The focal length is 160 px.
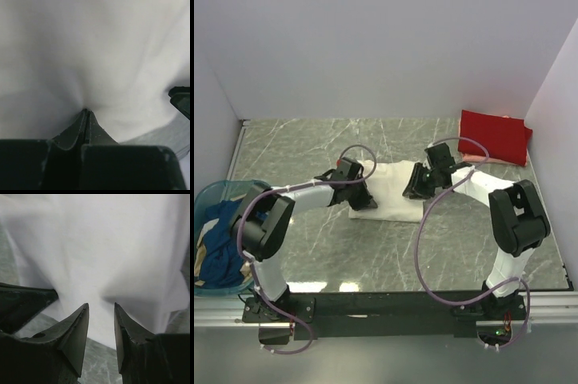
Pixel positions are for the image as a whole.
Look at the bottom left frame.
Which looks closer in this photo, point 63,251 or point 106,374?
point 63,251

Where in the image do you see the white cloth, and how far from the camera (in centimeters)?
(103, 245), 15.1 centimeters

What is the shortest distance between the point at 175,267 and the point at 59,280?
0.15 m

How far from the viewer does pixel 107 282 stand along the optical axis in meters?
0.17

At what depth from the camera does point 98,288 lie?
0.18 meters

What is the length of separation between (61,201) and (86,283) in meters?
0.09

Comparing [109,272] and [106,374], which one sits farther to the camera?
[106,374]

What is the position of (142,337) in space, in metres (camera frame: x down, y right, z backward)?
(0.023, 0.022, -0.070)

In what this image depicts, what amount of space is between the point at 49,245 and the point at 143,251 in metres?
0.13

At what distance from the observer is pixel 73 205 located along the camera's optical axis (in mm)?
145

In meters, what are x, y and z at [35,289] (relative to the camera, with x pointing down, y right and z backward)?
(0.001, -0.084, -0.224)

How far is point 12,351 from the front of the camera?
0.04 m

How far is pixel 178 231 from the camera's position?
112 mm

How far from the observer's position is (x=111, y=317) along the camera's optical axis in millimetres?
194

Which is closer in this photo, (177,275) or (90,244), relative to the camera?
(177,275)

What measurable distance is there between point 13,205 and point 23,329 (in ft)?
1.26

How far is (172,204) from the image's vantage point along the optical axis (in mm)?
104

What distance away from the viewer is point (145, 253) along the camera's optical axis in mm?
129
